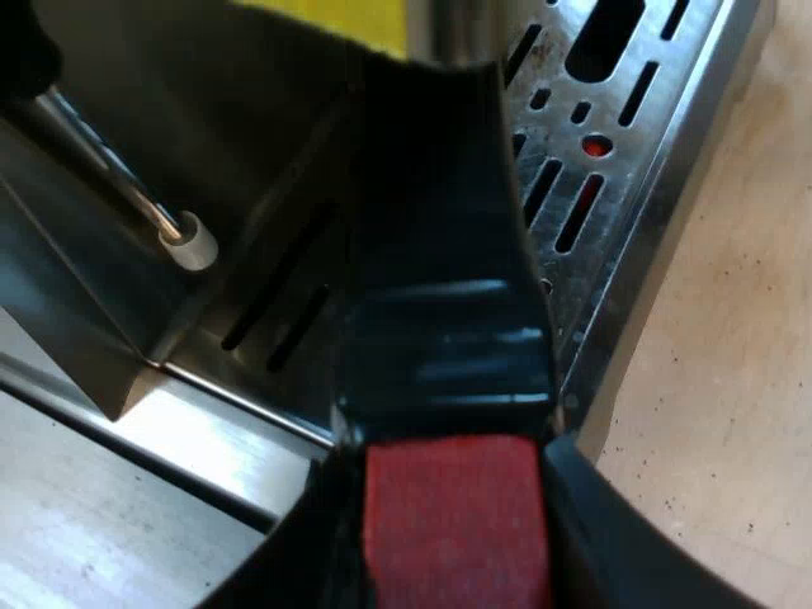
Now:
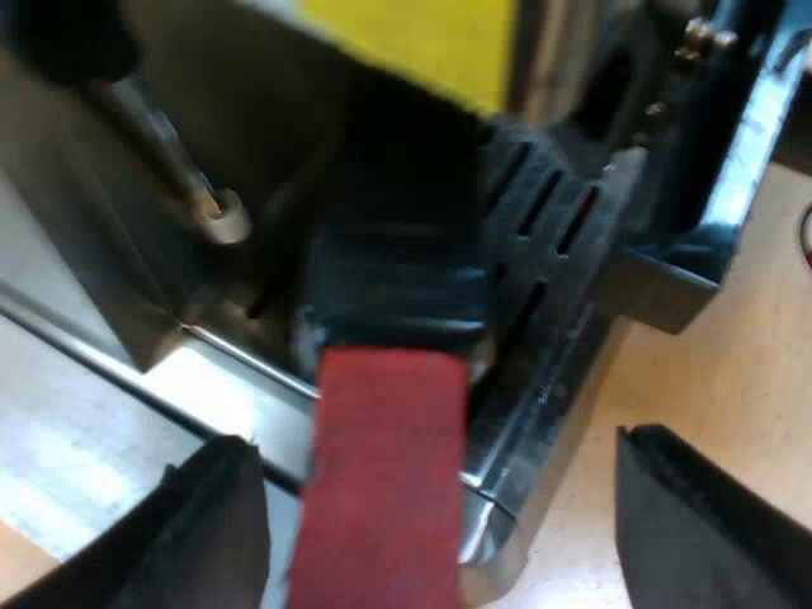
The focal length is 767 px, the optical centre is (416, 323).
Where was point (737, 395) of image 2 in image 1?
[767, 392]
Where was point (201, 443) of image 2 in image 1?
[180, 492]
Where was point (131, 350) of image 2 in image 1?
[95, 397]
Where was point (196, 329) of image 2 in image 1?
[168, 367]
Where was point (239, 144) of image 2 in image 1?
[198, 160]
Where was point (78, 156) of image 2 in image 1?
[5, 187]
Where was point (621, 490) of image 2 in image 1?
on the gripper
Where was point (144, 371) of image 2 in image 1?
[113, 418]
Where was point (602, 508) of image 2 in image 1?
hidden
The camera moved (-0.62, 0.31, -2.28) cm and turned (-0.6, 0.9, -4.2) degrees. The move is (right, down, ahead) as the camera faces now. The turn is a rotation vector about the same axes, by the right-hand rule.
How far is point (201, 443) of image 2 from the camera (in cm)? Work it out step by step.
Same point in image 1: (180, 492)
Lens distortion: small
Without the rotation = (180, 492) rotated by (0.6, -0.9, 4.2) degrees = (156, 466)
Parallax in x = 156 - 201 = -45 px
Pixels from centre = 156 - 416 = -260 px
Depth = (focal length * move right - pixels from centre * move ahead) / parallax = (767 * (-0.62) - (-260) * (-2.28)) / (-45) = (-475.54 - 592.8) / (-45) = -1068.34 / (-45) = 23.7 cm
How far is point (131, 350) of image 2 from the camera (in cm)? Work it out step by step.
Same point in image 1: (95, 397)
Lens distortion: small
Without the rotation = (95, 397) rotated by (0.6, -0.9, 4.2) degrees = (77, 365)
Parallax in x = 77 - 131 = -54 px
Pixels from centre = 77 - 416 = -339 px
Depth = (focal length * move right - pixels from centre * move ahead) / parallax = (767 * (-0.62) - (-339) * (-2.28)) / (-54) = (-475.54 - 772.92) / (-54) = -1248.46 / (-54) = 23.1 cm
